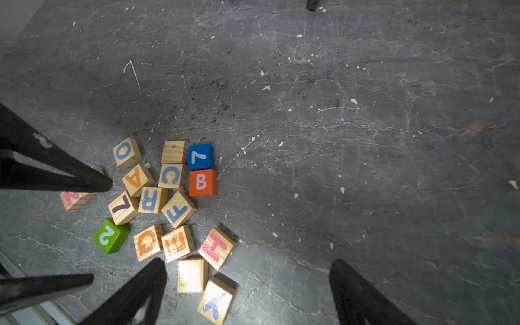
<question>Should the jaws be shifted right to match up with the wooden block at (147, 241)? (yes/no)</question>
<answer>no</answer>
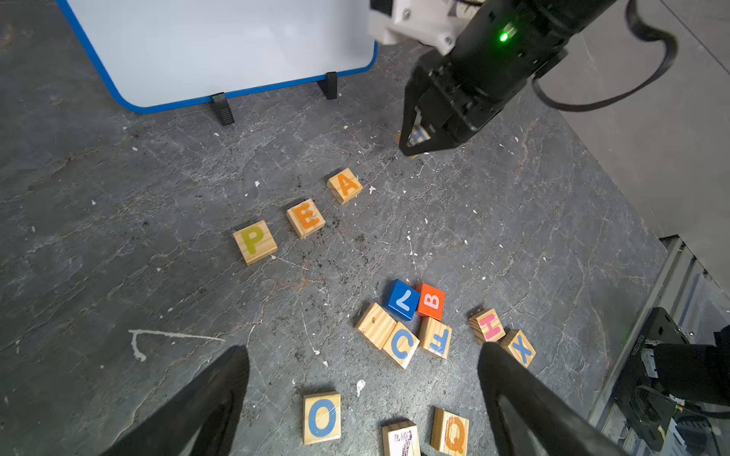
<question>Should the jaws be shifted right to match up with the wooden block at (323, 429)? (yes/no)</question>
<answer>no</answer>
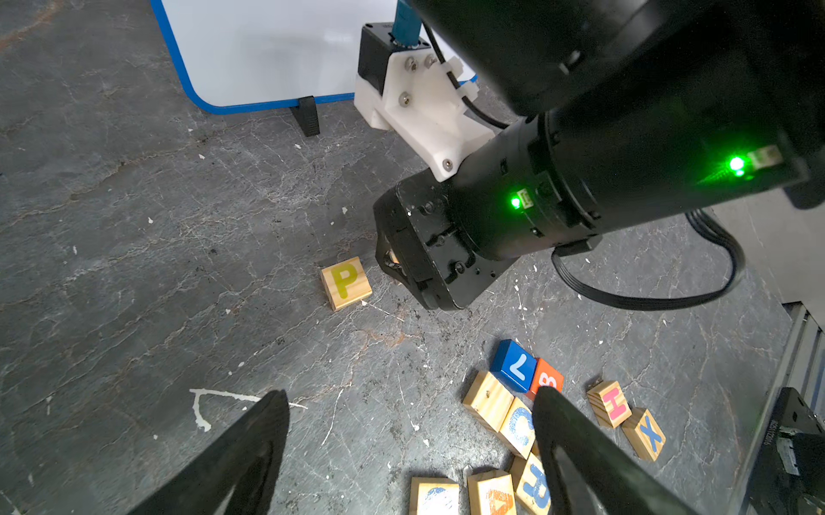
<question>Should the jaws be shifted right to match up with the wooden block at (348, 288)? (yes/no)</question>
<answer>no</answer>
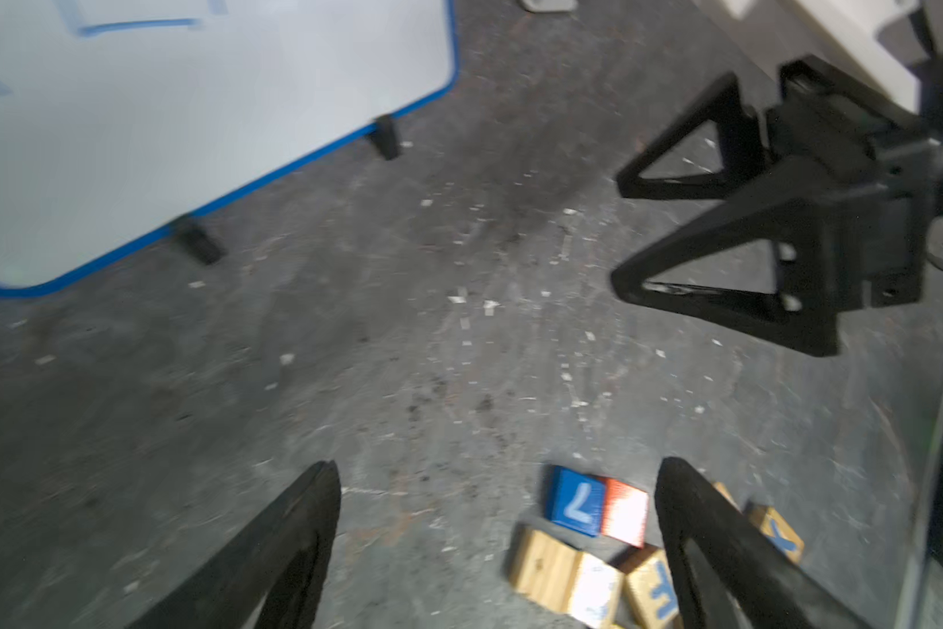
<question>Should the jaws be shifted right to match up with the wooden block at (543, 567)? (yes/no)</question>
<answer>yes</answer>
